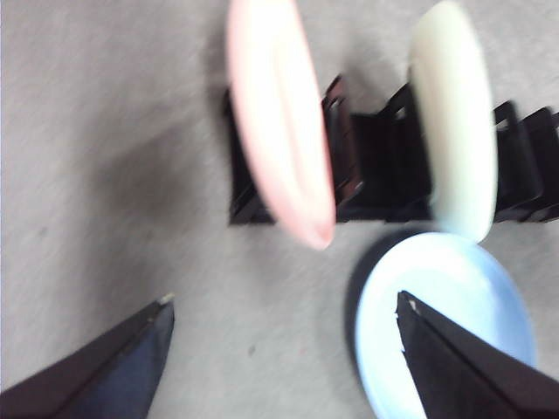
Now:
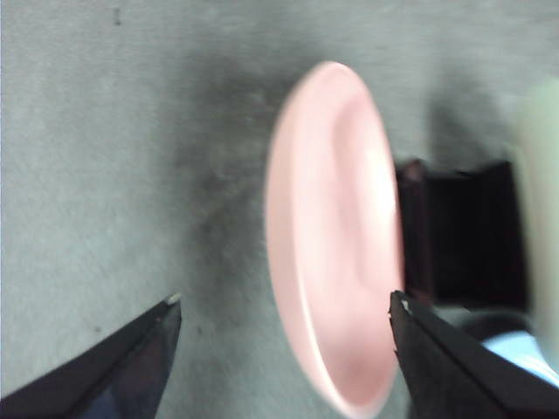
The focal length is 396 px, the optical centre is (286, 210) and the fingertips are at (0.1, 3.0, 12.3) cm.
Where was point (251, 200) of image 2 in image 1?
[196, 122]
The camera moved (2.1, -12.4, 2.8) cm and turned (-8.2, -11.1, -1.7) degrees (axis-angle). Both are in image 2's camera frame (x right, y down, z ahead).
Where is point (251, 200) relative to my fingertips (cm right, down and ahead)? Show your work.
Same point in image 1: (196, 122)
Lens distortion: small
Without the rotation = (196, 122) rotated by (8.2, 11.1, 1.7) degrees = (276, 61)
Parallax in y = 61 - 200 = -139 px
Pixels from centre = 61 - 210 = -149 px
Depth = (focal length · move down - pixels from centre · move ahead) / parallax = (396 · (-12.4) - (-149) · 2.8) / (-139) = (-4910.4 - (-417.2)) / (-139) = -4493.2 / (-139) = 32.3 cm
Right of the camera = (x - centre x) · depth / focal length = (251 - 286) · 32.3 / 396 = -2.9 cm
Down from the camera = (y - centre y) · depth / focal length = (200 - 210) · 32.3 / 396 = -0.8 cm
Offset = (right, down, depth) - fingertips = (-2.9, -0.8, 32.3) - (0.1, 3.0, 12.3) = (-3.0, -3.8, 20.0) cm
Between the fingers? no
